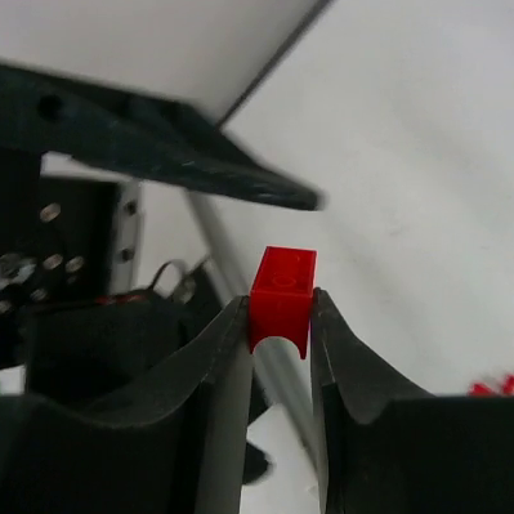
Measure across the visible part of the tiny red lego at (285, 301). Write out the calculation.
True size ≈ 1.6 cm
Endpoints: (250, 298), (311, 304)
Size in pixels = √((311 - 250)² + (304 - 298)²) = 61 px
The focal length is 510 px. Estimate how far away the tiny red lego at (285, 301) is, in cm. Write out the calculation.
Distance = focal length × true size / size in pixels = 510 × 1.6 / 61 = 13.4 cm
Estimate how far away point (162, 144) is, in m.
0.148
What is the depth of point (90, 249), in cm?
20.5
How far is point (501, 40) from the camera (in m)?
0.450
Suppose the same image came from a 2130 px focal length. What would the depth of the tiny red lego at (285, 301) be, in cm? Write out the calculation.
Distance = focal length × true size / size in pixels = 2130 × 1.6 / 61 = 55.9 cm
